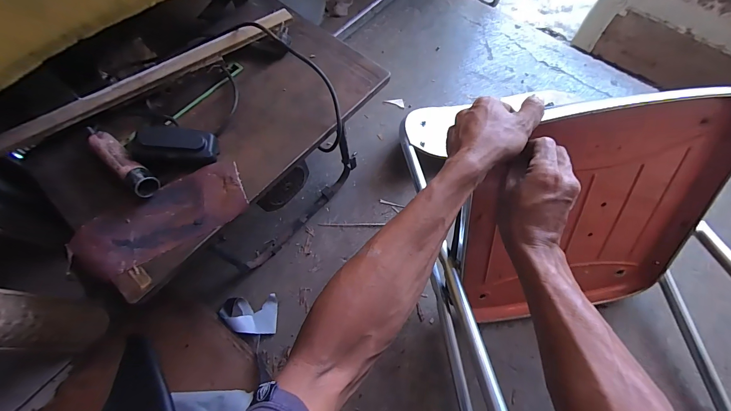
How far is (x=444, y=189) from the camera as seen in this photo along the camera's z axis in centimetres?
31.2

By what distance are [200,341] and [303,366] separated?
1.364 feet

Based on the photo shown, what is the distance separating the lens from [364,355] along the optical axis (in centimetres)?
28.7

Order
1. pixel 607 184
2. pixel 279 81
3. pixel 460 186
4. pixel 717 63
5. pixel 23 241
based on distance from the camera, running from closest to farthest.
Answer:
1. pixel 460 186
2. pixel 607 184
3. pixel 279 81
4. pixel 23 241
5. pixel 717 63

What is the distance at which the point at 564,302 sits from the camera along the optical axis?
0.948 feet

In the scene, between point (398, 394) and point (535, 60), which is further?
point (535, 60)

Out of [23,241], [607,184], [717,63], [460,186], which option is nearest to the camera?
[460,186]

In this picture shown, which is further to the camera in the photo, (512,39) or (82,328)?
(512,39)

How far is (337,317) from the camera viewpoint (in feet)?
0.907

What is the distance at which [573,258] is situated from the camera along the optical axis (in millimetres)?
536

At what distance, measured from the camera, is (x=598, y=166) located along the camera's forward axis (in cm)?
43.7

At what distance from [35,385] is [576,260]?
92.7 centimetres

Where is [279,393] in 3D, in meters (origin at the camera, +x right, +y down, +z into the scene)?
(-0.064, 0.140, 0.240)

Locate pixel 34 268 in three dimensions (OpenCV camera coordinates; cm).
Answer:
(-74.0, 14.1, 72.2)

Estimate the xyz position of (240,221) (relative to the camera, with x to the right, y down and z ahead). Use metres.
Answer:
(-0.253, 0.033, 0.655)

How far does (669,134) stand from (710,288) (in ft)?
1.362

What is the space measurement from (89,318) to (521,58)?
1.112m

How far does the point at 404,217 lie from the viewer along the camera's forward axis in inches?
12.17

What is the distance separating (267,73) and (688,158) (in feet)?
2.099

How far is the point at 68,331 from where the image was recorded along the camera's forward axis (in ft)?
1.727

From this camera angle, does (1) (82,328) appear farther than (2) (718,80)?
No

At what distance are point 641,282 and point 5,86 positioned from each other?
1016 millimetres

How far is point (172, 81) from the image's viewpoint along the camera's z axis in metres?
0.502
